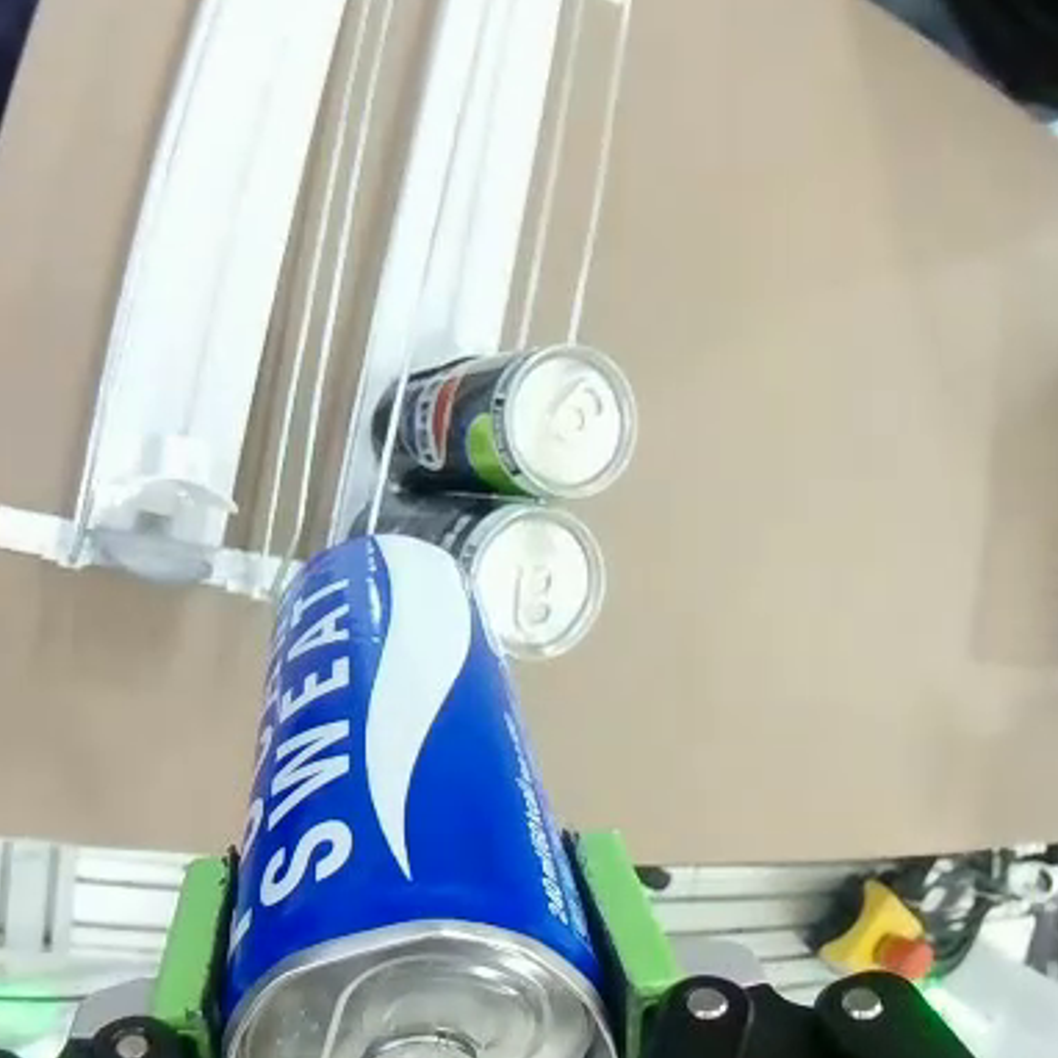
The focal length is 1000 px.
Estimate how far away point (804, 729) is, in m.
0.595
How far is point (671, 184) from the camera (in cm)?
51.2
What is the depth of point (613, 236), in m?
0.504
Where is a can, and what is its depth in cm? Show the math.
Position in the image: (522, 422)
Endpoints: (516, 353), (516, 494)
Apparent span = 494 − 353 = 141 px
Actual span ≈ 5.0 cm
Distance from the camera = focal length × actual span ÷ apparent span = 1000 × 5.0 ÷ 141 = 35.5 cm
